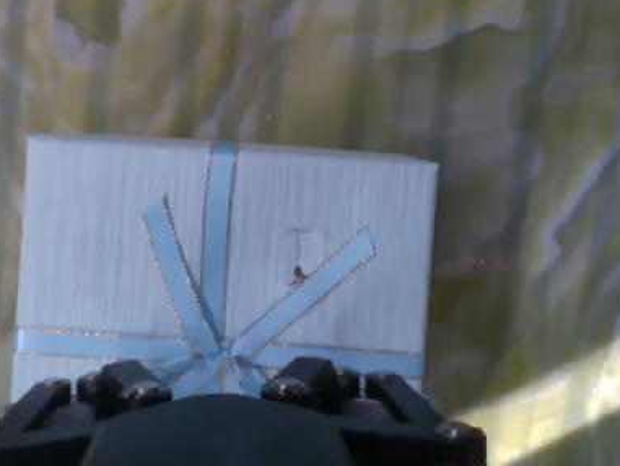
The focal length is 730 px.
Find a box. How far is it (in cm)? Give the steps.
Position in the image: (223, 256)
Edge pixels: (21, 266), (426, 286)
Apparent span = sqrt((426 - 21)^2 + (286 - 266)^2) = 405 px
Actual span ≈ 14.0 cm
Distance = focal length * actual span / apparent span = 730 * 14.0 / 405 = 25.2 cm
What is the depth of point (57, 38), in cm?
32.0
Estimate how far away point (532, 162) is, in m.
0.33
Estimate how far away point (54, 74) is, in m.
0.32
